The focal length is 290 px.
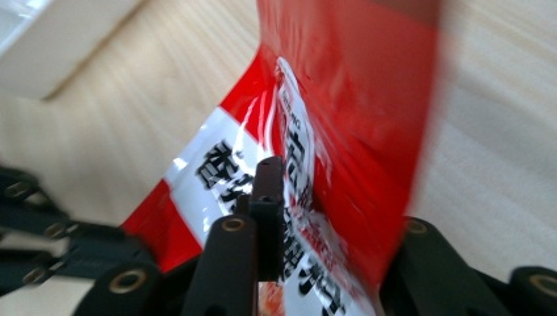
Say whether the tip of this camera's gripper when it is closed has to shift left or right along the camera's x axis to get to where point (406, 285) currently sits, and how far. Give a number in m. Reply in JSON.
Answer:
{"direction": "right", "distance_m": 0.017}

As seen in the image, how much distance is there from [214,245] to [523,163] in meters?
0.14

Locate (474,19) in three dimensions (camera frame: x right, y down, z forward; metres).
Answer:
(0.101, -0.071, 0.145)

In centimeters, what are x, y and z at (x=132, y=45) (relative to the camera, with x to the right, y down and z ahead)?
(-12.2, -9.4, 23.8)

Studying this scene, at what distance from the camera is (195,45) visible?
211mm

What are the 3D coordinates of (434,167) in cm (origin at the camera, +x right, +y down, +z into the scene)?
(7.4, 0.5, 13.5)

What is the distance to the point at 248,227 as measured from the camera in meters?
0.07

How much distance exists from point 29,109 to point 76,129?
0.08 meters

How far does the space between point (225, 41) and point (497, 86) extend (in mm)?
164

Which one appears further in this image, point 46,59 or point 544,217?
point 46,59

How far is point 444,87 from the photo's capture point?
142 mm

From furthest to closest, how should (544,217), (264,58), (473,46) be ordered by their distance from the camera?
(264,58) → (473,46) → (544,217)

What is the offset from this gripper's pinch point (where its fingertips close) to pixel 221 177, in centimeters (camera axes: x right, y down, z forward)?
(-4.1, 0.4, 5.1)

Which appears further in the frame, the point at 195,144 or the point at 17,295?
the point at 17,295

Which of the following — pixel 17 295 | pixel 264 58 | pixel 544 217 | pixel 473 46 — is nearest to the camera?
pixel 544 217

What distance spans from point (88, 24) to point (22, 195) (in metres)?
0.17

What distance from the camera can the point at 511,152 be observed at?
0.411 feet

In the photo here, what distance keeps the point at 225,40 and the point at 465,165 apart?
0.17 meters

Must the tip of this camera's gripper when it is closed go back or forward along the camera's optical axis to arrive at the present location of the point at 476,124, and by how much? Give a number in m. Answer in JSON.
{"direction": "forward", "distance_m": 0.021}

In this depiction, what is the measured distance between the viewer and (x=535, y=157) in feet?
0.40

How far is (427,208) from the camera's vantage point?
0.13 meters

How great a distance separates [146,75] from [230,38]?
2.96 inches

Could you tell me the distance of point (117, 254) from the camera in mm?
139

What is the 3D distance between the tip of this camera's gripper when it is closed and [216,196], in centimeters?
6.7

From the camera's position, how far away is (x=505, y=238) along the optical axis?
118mm

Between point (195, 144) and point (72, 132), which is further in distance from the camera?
point (72, 132)

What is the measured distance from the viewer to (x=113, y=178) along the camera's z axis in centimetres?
20.7
